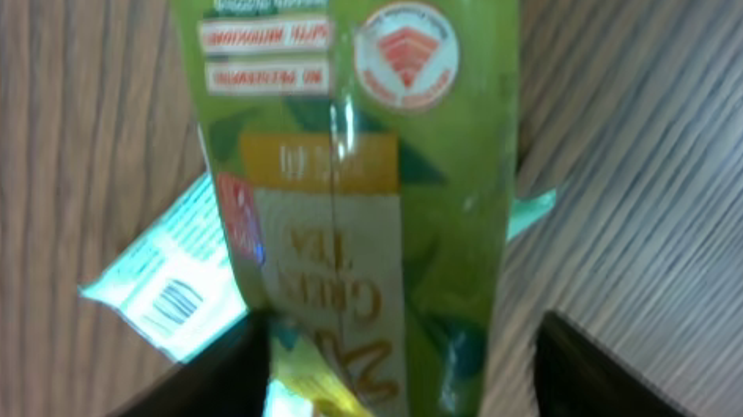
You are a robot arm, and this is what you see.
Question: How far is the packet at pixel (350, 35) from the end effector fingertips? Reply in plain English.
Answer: Straight-line range from the fingertips to the packet at pixel (350, 35): 57 mm.

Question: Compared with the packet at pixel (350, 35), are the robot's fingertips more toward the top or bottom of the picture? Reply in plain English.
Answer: The robot's fingertips are closer to the bottom edge than the packet at pixel (350, 35).

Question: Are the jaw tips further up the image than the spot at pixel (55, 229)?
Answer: No.

